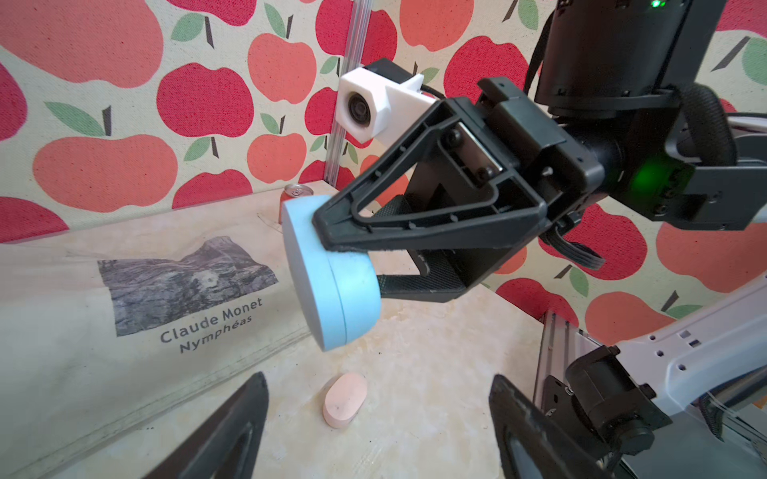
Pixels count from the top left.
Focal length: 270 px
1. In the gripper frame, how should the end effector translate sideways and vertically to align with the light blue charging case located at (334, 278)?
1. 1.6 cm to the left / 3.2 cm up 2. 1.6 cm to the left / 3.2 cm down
1. 1.6 cm to the left / 3.2 cm up
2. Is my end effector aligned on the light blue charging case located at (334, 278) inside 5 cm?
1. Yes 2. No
1. Yes
